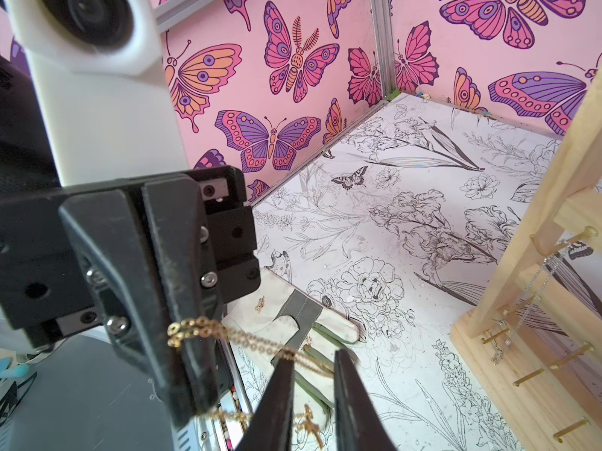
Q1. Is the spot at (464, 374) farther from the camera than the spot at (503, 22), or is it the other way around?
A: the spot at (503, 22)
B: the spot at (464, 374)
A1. A

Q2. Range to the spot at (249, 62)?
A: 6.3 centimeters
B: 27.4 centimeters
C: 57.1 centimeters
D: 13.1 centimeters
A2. C

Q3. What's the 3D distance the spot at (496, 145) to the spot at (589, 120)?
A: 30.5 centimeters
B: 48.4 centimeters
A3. B

